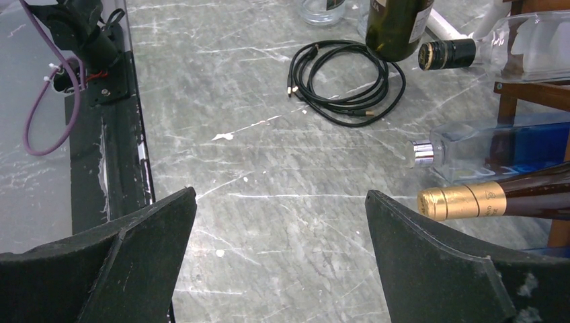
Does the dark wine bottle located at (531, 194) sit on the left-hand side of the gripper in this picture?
no
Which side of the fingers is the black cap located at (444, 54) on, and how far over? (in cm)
right by 16.2 cm
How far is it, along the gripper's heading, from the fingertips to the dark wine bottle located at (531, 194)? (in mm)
49 mm
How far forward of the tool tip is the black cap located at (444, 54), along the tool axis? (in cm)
19.1 cm
